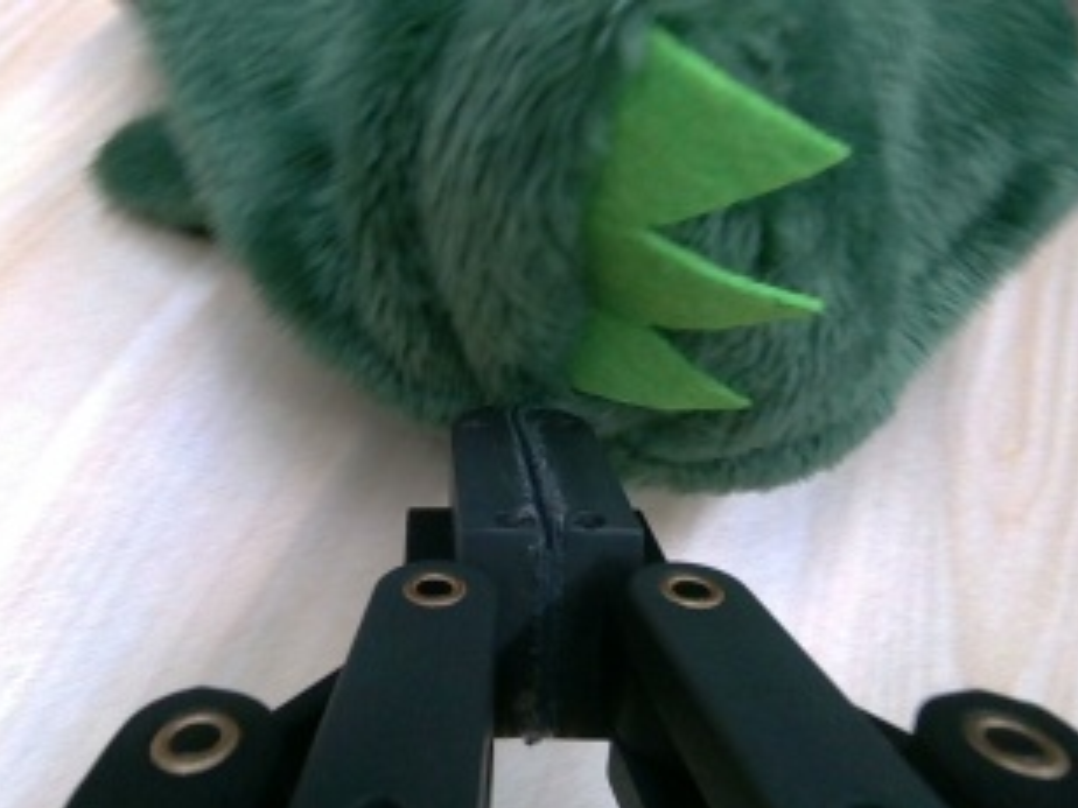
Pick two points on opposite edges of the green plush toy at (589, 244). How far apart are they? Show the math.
Real size ≈ 12.0 cm
Opposite edges: (225, 244), (1027, 244)
Apparent size = 1027 − 225 = 802 px
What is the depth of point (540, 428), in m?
0.093
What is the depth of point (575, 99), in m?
0.079
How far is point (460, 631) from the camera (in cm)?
6.6
